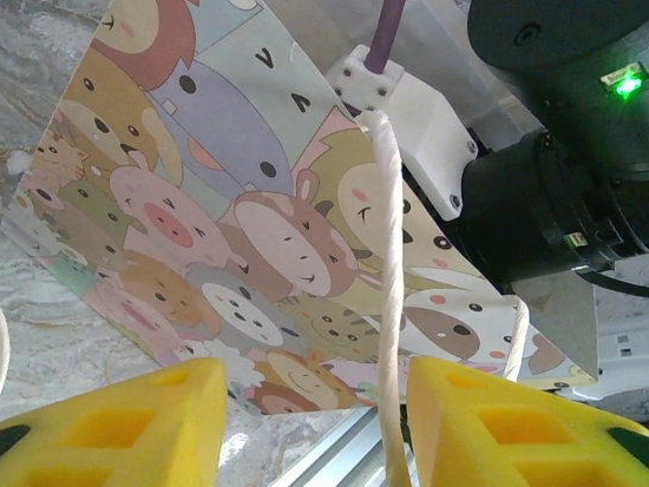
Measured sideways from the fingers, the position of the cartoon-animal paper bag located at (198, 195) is 4.6 cm left.
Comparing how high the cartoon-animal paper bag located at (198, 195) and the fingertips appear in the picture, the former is higher.
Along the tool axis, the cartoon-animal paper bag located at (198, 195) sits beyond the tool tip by 9.7 cm.
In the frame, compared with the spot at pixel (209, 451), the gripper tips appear higher.
